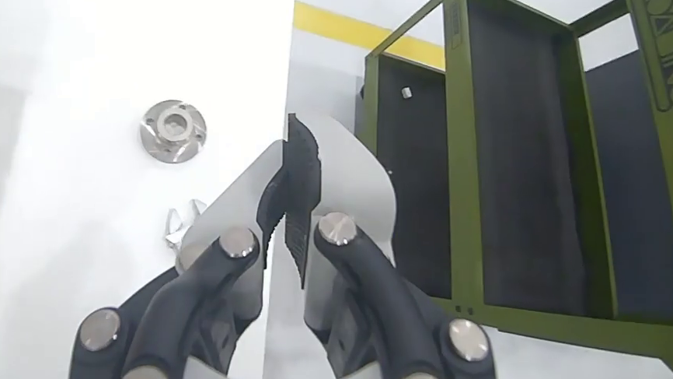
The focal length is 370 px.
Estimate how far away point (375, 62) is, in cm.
104.9
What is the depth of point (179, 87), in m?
0.343
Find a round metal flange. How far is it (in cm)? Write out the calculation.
Location: (172, 128)
Opposite edges: (140, 131), (206, 131)
Size in pixels = 206 − 140 = 66 px
Physical size ≈ 5.5 cm
Depth = focal length × physical size / size in pixels = 370 × 5.5 / 66 = 30.8 cm
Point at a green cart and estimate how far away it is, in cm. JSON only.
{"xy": [587, 152], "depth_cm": 80.4}
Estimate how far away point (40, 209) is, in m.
0.284
